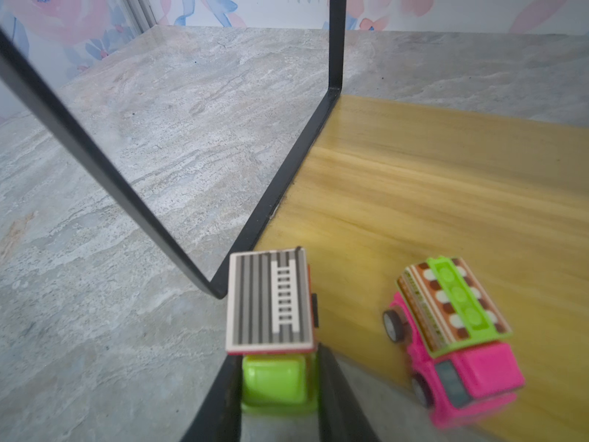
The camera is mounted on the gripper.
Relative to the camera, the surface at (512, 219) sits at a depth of 15 cm.
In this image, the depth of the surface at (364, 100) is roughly 23 cm.
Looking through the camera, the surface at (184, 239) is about 17 cm away.
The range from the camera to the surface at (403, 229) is 15 cm.
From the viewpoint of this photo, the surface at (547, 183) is 16 cm away.
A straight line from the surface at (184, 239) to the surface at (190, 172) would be 7 cm long.
